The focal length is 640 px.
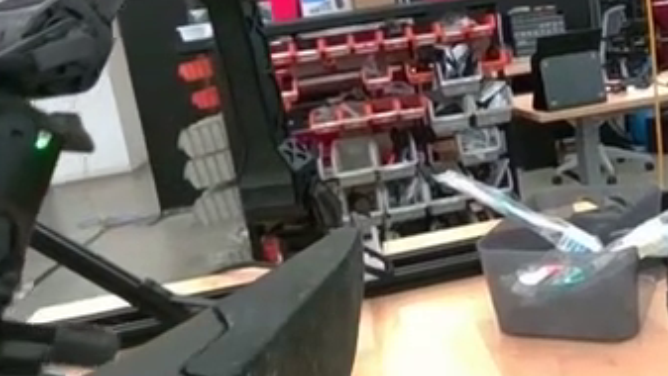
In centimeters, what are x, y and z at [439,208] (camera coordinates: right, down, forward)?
(38.5, 7.5, 230.9)

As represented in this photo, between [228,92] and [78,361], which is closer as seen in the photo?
[78,361]

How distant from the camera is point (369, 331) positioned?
631mm

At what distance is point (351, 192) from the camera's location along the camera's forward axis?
234.7cm

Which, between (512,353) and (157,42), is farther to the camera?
(157,42)

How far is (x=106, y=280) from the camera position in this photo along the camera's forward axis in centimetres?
70.9

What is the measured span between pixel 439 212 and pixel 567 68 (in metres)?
0.699

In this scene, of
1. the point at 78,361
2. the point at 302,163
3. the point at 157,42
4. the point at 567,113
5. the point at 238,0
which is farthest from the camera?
the point at 157,42

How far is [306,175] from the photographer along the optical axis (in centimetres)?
68.2

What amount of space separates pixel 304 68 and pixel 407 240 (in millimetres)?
1618

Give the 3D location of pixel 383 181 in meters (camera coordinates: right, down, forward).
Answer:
(0.183, -0.026, 2.289)

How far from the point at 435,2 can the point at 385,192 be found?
69.4cm

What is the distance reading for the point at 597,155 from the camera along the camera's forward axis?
8.877 ft

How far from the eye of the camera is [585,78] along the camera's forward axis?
7.104 feet

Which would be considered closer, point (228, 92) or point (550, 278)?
point (550, 278)

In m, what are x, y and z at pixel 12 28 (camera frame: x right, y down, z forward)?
(-0.186, -0.095, 0.410)

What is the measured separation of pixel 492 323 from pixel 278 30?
184.4cm

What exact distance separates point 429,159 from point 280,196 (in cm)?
175.0

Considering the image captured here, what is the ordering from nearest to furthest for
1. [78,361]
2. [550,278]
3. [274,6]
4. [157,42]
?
1. [78,361]
2. [550,278]
3. [274,6]
4. [157,42]

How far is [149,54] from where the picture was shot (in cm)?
409.9

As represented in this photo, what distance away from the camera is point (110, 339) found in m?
0.399

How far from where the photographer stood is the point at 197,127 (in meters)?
2.786

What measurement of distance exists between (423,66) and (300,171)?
65.66 inches
